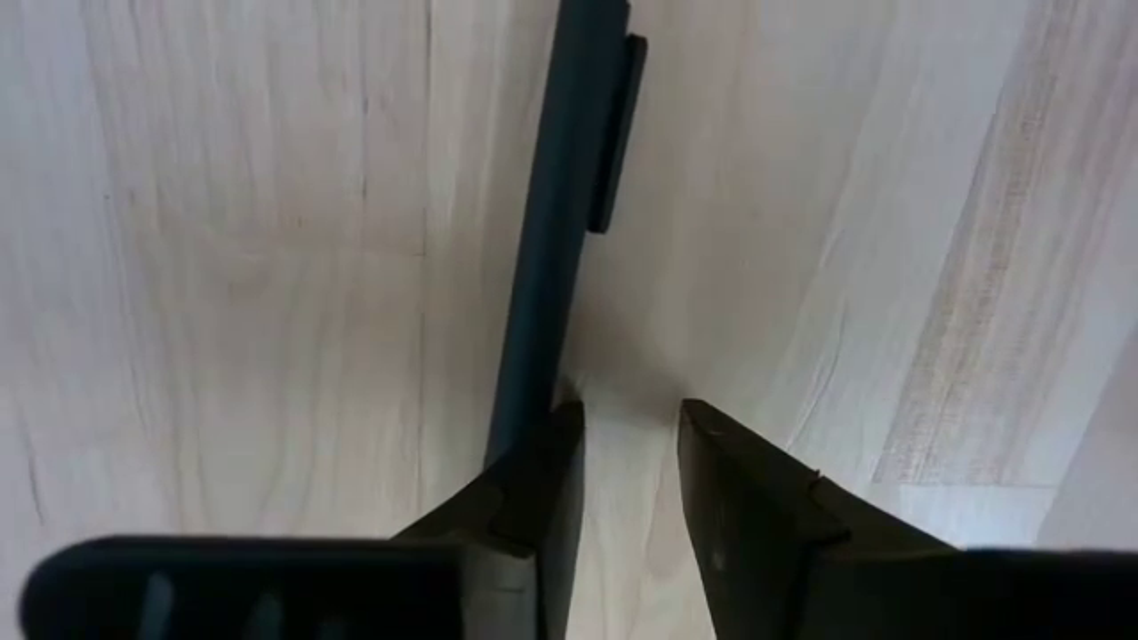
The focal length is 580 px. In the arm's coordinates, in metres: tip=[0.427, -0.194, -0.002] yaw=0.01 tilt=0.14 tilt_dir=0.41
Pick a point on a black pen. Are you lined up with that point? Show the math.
Black pen: pixel (552, 232)
Where the gripper would land: (625, 421)
Error right in the image ≈ -0.015 m
Error up in the image ≈ 0.037 m
Image right, in the arm's axes = (cos(yaw), sin(yaw)) = (cos(0.01), sin(0.01)) = (1.000, 0.010)
Image up, in the arm's axes = (-sin(yaw), cos(yaw)) = (-0.010, 1.000)
Move = error right · image right + error up · image up = -0.015 · (1.000, 0.010) + 0.037 · (-0.010, 1.000) = (-0.015, 0.037) m
Goal = tip + move = (0.427, -0.194) + (-0.015, 0.037) = (0.412, -0.157) m
Distance to move = √((-0.015)² + 0.037²) = 0.040 m
Lined up (within 0.02 m)? 0.040 ≥ 0.02, so no
